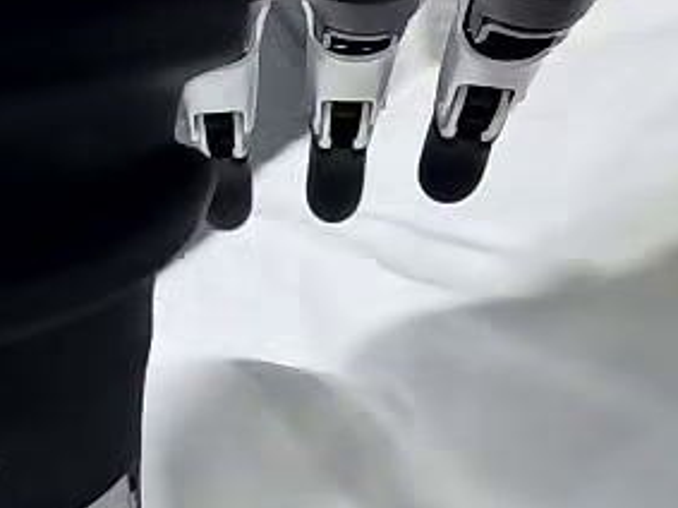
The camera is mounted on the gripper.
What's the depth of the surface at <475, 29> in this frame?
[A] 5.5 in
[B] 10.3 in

[A] 5.5 in

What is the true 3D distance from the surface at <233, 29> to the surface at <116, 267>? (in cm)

2.3 cm

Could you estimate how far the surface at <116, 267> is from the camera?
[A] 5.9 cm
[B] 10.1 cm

[A] 5.9 cm

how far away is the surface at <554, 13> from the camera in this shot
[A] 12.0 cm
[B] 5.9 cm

[A] 12.0 cm

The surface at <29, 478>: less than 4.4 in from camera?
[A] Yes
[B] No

[A] Yes

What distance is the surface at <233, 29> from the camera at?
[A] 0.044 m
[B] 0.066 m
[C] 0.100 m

[B] 0.066 m

